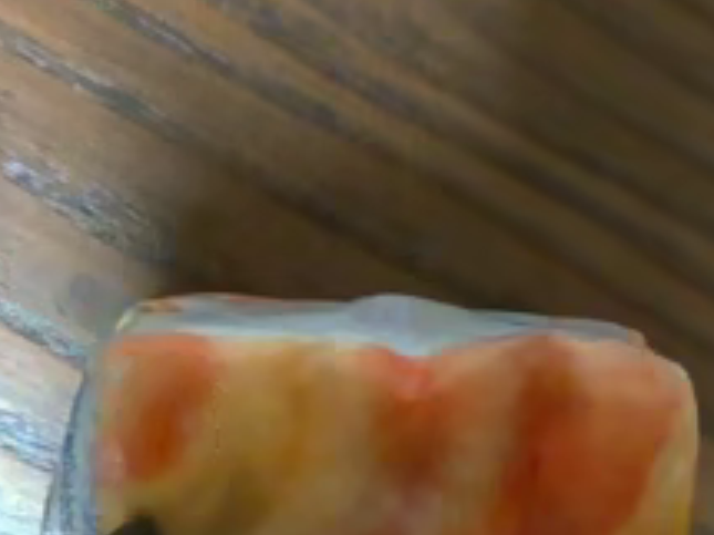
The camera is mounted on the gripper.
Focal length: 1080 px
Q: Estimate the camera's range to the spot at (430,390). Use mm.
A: 91
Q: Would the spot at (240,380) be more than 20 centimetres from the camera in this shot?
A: no
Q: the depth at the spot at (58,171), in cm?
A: 11.0
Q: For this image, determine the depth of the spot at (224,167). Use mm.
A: 112
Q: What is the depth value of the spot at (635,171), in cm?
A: 11.8
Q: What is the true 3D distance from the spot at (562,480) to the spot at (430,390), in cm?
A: 1.3
